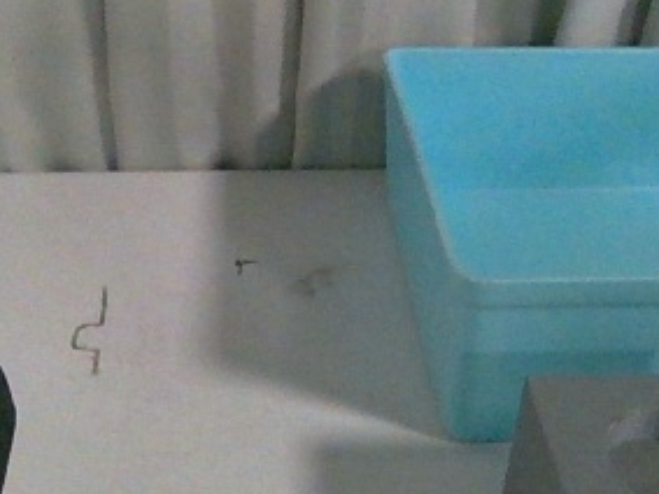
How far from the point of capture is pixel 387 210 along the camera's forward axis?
604 mm

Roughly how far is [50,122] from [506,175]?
0.307 meters

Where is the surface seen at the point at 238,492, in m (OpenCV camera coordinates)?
(-0.041, 0.108, 0.417)

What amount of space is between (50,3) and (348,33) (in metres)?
0.184

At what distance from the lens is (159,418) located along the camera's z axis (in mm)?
451

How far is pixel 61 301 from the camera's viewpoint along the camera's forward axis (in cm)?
52.0

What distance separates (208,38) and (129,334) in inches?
7.65

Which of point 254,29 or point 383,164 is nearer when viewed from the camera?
point 254,29

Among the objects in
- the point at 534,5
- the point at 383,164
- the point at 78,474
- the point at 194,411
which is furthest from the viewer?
the point at 383,164

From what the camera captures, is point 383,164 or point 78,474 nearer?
point 78,474

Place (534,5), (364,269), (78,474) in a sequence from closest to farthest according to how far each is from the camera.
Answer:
(78,474) → (364,269) → (534,5)

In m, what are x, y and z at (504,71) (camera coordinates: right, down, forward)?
(0.109, -0.111, 0.583)

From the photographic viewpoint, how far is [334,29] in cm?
56.9

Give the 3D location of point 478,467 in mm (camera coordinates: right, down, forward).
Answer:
(68, 100, 436)

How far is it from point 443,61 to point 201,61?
152mm

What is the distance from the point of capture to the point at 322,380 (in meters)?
0.477

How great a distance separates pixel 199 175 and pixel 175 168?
0.062ft

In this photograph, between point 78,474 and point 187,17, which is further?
point 187,17

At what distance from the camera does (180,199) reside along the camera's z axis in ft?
1.996

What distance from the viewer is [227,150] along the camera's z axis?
0.635 meters

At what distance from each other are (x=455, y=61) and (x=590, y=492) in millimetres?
323

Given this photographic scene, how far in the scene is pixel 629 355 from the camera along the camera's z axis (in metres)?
0.412

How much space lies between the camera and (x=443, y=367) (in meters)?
0.434
